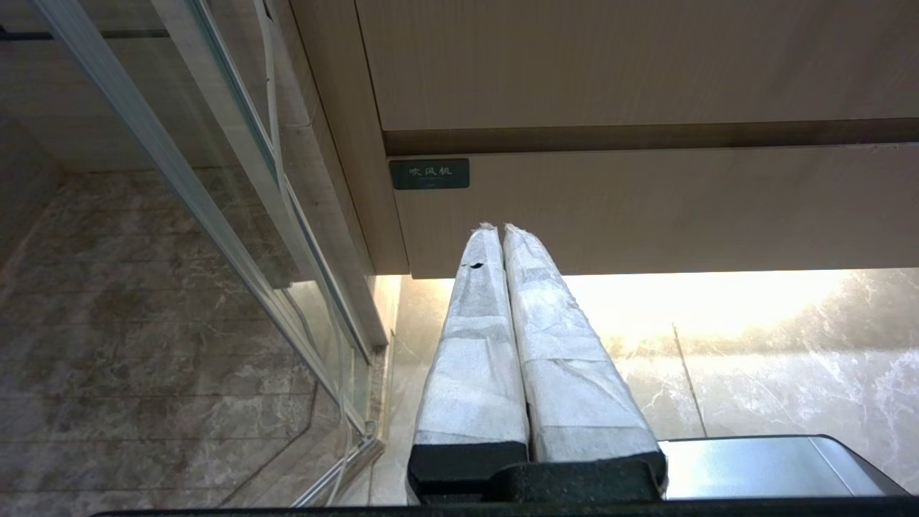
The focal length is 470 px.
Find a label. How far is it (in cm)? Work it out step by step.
Position in the image: (429, 174)
Edge pixels: (391, 175), (469, 172)
Span in pixels = √((469 - 391)² + (175 - 172)²) = 78 px
Physical span ≈ 10.1 cm
Depth = focal length × physical span / span in pixels = 470 × 10.1 / 78 = 60.9 cm
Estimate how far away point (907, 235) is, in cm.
71.2
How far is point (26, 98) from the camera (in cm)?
103.1
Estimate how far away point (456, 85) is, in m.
0.49
